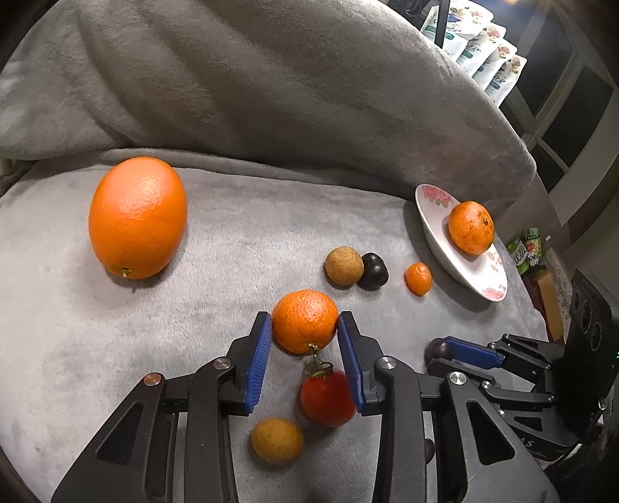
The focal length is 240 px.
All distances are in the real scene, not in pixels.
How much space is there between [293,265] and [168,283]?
8.6 cm

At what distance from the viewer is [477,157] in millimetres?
253

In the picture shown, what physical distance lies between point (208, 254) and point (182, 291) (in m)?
0.03

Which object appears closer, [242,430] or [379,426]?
[242,430]

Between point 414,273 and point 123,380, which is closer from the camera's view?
point 123,380

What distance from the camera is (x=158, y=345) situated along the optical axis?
105 mm

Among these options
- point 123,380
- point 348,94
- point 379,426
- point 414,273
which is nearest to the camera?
point 123,380

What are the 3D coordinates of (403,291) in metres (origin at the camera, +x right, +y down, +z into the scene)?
(0.086, 0.030, 0.193)

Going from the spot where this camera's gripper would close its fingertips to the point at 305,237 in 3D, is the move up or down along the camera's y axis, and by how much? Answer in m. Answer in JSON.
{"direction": "up", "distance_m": 0.050}

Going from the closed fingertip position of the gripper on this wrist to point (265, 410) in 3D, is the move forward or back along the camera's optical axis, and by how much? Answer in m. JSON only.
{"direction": "back", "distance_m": 0.024}

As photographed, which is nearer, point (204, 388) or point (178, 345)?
point (204, 388)

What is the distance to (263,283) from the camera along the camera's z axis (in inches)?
5.96

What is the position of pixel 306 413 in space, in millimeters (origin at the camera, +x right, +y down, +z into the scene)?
(1, 80, 103)

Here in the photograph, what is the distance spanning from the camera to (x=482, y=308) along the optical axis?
0.23 meters

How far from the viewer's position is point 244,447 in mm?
90

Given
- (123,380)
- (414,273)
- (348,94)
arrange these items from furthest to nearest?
(414,273) > (348,94) > (123,380)

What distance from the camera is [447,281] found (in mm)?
228

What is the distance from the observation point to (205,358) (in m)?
0.11

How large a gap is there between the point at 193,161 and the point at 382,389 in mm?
217

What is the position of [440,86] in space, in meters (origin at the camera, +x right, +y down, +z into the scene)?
(0.130, -0.164, 0.156)

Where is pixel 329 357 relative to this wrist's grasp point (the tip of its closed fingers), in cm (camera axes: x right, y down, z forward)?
(1.5, 2.7, 0.7)

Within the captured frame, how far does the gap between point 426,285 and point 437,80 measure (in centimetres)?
19.5

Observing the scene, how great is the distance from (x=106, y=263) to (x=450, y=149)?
13.52 inches

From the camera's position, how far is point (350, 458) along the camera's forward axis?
101 millimetres

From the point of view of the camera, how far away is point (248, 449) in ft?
0.30

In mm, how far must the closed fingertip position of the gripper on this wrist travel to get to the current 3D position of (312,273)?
46

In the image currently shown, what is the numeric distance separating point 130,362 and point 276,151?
0.20 metres
